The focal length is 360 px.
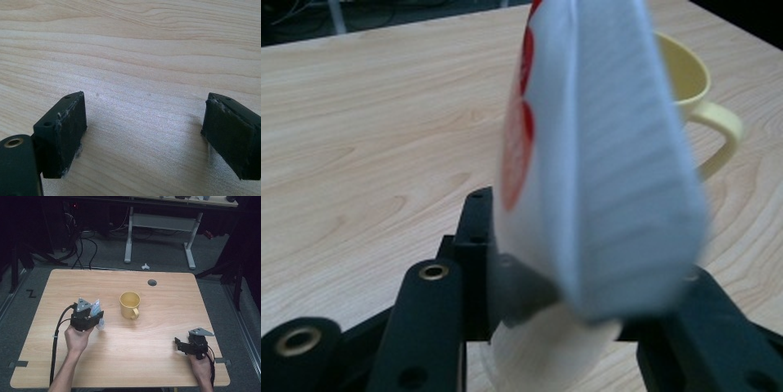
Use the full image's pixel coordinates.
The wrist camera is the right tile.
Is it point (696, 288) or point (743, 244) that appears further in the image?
point (743, 244)

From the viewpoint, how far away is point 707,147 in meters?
0.324

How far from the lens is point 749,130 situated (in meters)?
0.350

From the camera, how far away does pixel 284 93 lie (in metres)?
0.294

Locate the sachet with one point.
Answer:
(600,154)

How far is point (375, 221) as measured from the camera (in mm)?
228

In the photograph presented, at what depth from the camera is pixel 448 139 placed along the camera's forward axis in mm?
286

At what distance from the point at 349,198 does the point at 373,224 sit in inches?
1.15

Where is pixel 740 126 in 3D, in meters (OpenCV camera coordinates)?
(0.115, -0.037, 0.193)

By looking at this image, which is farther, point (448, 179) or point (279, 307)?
point (448, 179)

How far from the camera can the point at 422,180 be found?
255mm

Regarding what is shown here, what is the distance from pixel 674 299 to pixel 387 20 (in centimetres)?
195.0

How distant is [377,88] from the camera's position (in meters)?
0.315

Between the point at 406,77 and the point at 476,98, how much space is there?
0.072 meters

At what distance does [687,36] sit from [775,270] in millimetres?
335

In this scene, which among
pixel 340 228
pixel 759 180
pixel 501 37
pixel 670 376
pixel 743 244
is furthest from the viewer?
pixel 501 37

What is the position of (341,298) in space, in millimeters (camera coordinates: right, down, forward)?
(-102, 58, 193)

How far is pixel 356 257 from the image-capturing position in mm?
210
